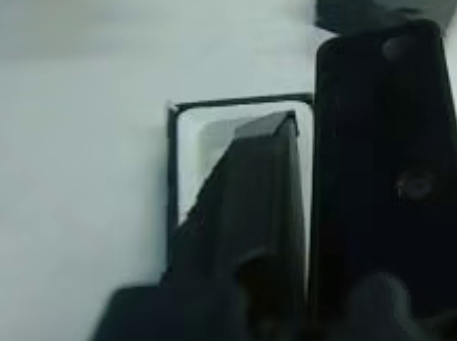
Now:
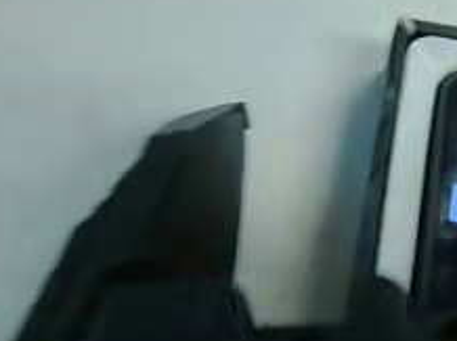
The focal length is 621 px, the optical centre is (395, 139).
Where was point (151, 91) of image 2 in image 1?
[29, 192]
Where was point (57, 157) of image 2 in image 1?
out of view
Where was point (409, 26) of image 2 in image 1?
[175, 107]
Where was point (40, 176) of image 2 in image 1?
out of view
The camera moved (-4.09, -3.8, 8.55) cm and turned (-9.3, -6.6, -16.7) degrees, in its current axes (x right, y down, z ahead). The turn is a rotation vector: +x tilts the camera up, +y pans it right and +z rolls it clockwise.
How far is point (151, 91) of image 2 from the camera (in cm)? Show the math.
Same point in image 1: (29, 192)
Lens distortion: small
Corrected for the turn = (29, 192) rotated by (9.3, 6.6, 16.7) degrees = (130, 0)
Shift in y = 0 - 91 = -91 px
Pixels from centre = 0 - 139 = -139 px
Depth = (focal length * move down - pixels from centre * move ahead) / shift = (621 * (-3.8) - (-139) * 8.55) / (-91) = (-2359.8 - (-1188.45)) / (-91) = -1171.35 / (-91) = 12.9 cm
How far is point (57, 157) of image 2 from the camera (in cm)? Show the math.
Same point in image 1: out of view, so can't triangulate
Depth ≈ 12.3 cm
